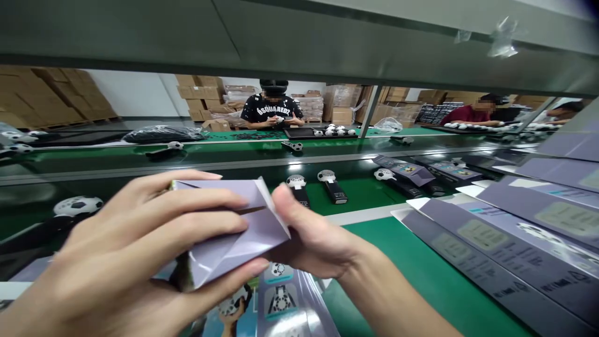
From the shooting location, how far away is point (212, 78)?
460.8 cm

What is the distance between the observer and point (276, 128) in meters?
1.42

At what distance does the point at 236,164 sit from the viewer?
1.27 metres

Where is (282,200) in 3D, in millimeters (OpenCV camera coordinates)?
(-14, 29, 93)

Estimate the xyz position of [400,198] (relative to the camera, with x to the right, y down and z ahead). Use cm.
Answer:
(30.8, 13.9, 46.4)

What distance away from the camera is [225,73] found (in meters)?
0.93

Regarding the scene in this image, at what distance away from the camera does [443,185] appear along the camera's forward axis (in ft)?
1.84

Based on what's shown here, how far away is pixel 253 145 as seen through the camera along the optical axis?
1429mm

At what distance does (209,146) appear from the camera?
1.05 metres

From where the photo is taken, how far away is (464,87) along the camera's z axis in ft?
5.95

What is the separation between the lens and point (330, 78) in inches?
35.11
